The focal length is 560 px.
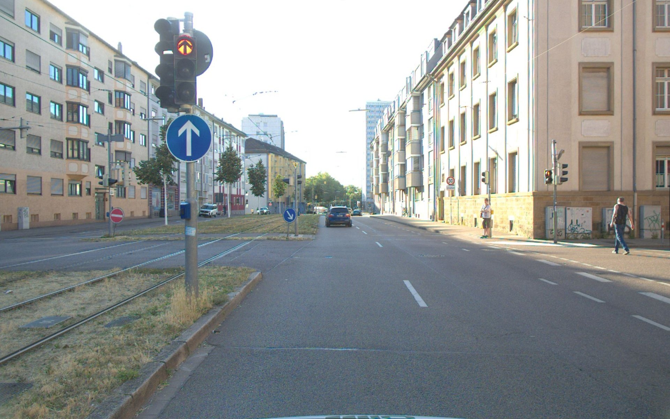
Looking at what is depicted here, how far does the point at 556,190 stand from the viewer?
918 inches

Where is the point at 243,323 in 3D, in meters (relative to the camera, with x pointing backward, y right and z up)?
(-7.22, -1.25, -1.43)

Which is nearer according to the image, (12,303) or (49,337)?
(49,337)

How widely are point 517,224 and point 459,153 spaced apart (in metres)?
12.3

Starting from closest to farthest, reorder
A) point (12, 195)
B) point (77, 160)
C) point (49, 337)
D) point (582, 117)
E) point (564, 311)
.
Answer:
point (49, 337) → point (564, 311) → point (582, 117) → point (12, 195) → point (77, 160)

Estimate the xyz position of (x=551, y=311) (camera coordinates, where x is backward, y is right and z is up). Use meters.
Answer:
(-8.46, 3.16, -1.50)

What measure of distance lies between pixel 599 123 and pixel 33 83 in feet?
120

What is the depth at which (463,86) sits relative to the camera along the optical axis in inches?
1468

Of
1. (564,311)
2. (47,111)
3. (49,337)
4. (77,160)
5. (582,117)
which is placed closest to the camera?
(49,337)

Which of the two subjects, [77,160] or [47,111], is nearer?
[47,111]

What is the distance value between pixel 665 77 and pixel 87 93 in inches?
1633

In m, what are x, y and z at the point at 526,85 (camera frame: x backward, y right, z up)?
(-26.00, 8.59, 5.31)

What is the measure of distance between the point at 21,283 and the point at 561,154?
19.6m

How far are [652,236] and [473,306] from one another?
1996 cm

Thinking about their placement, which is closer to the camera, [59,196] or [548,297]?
[548,297]

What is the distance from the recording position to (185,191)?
7890cm

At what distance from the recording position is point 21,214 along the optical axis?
3772cm

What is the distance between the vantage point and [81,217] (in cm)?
4697

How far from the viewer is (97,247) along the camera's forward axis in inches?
779

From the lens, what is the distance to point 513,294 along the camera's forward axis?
9999 millimetres

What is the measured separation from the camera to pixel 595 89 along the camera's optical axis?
25447 mm

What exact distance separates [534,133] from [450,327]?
65.9 ft

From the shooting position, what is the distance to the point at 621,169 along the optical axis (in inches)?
994
